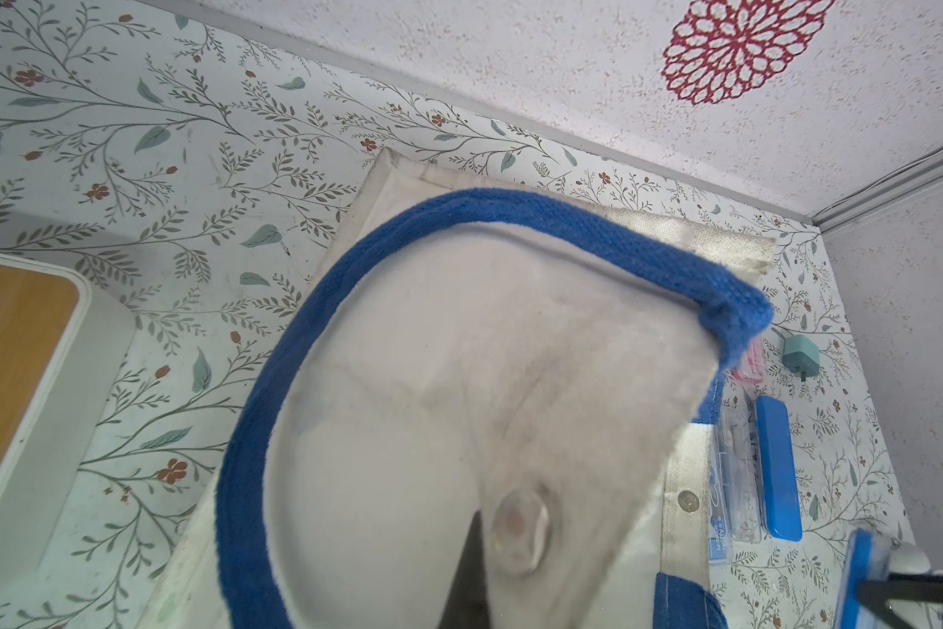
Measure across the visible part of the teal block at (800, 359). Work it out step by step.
True span: about 5.8 cm
Edge pixels: (800, 334), (800, 377)
Span in the image = 377 - 334 = 43 px
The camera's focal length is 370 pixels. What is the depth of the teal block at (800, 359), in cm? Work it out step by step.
Depth = focal length * true span / span in the image = 370 * 5.8 / 43 = 49.9 cm
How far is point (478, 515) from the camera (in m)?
0.08
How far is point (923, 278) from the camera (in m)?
0.62
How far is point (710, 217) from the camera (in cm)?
56.7
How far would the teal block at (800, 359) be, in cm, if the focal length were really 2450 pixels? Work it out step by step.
Depth = focal length * true span / span in the image = 2450 * 5.8 / 43 = 330.5 cm
